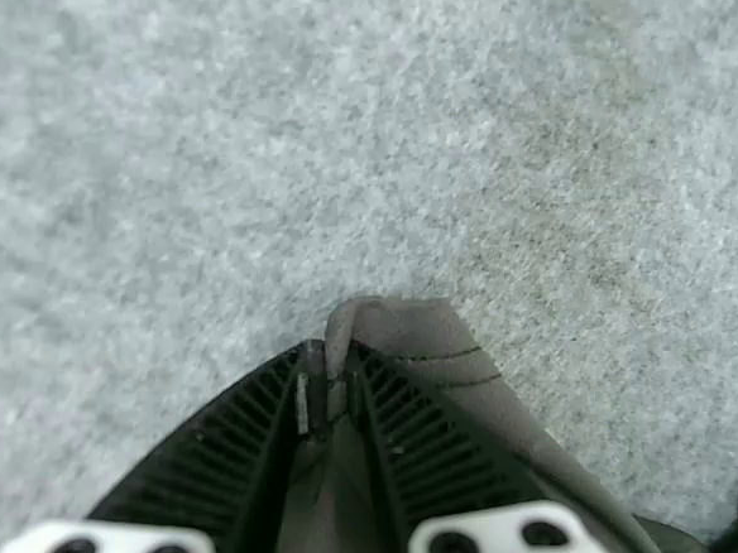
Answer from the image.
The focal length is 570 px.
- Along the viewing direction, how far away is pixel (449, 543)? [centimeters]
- It's 7.5 cm away.
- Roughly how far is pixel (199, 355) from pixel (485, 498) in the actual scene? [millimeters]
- My estimate is 61 mm.
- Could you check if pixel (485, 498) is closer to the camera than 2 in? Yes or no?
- no
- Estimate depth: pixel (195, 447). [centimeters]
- I'd say 9.3 cm.
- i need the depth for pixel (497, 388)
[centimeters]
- Pixel (497, 388) sits about 13.0 cm away.
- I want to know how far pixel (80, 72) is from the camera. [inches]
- I'd estimate 4.0 in.
